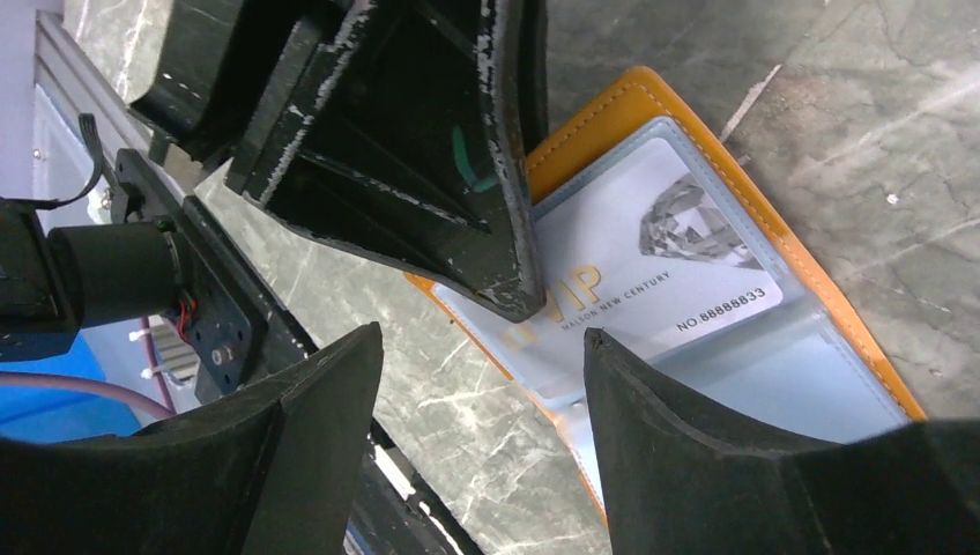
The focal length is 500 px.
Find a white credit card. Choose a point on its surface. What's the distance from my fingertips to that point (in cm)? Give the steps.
Where the fingertips would meet: pixel (479, 338), depth ≈ 14.9 cm
White credit card: pixel (654, 274), depth ≈ 13.7 cm
Forward = object depth − fingertip depth = 13.7 − 14.9 = -1.2 cm
Right of the fingertips ≈ 4.8 cm
Down from the fingertips ≈ -1.9 cm
Distance = √(forward² + right² + down²) = √((-1.2)² + 4.8² + (-1.9)²) = 5.3 cm
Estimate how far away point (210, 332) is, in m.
0.322
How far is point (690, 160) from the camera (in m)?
0.125
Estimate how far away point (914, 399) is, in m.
0.127
